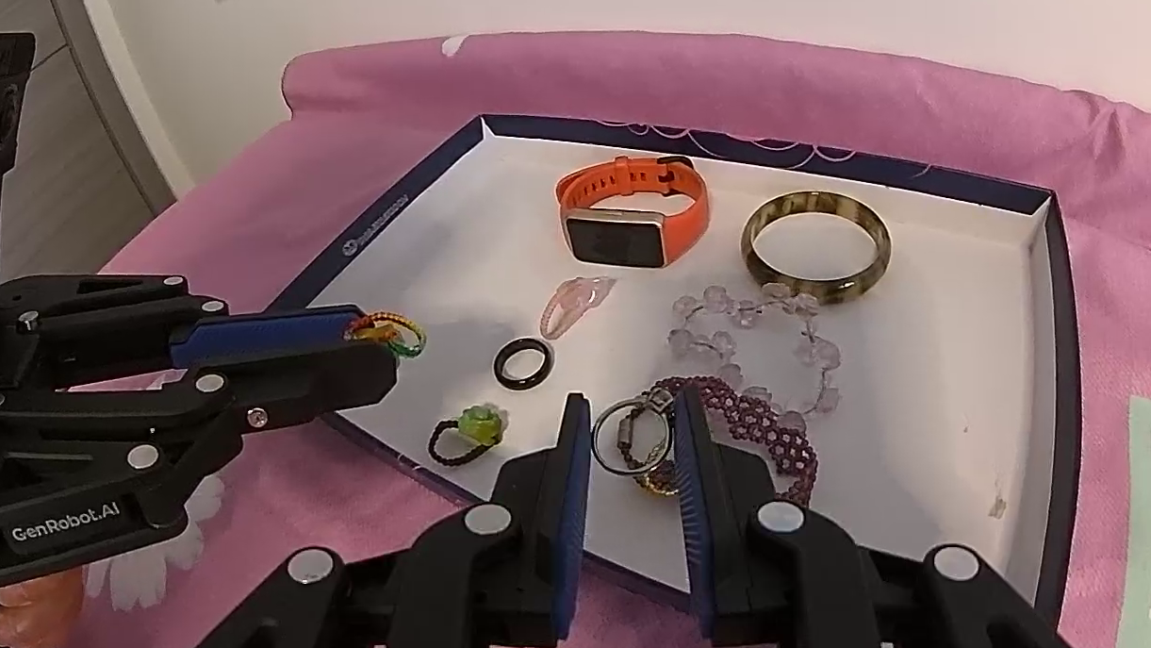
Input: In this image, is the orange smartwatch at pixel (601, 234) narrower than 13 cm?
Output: yes
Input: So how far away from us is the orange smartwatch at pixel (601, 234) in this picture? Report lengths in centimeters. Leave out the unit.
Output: 23.6
